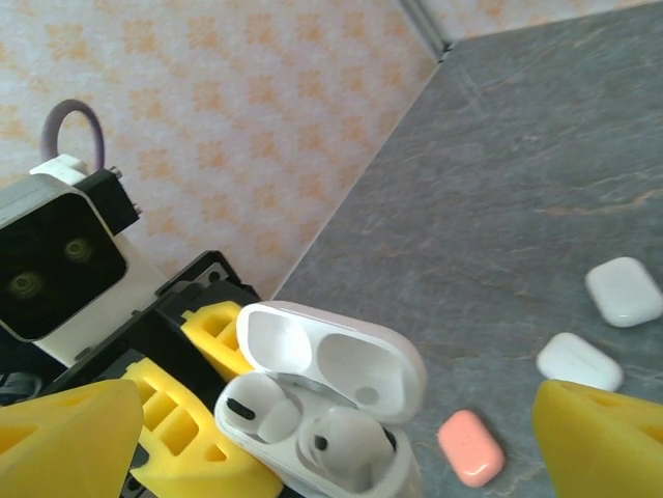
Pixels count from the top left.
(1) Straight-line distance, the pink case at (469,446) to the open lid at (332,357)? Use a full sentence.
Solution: From the pink case at (469,446) to the open lid at (332,357) it is 31.7 cm.
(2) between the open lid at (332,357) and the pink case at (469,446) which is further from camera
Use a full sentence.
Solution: Between the open lid at (332,357) and the pink case at (469,446), the greater distance from the camera belongs to the pink case.
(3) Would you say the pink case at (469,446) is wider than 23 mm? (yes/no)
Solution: yes
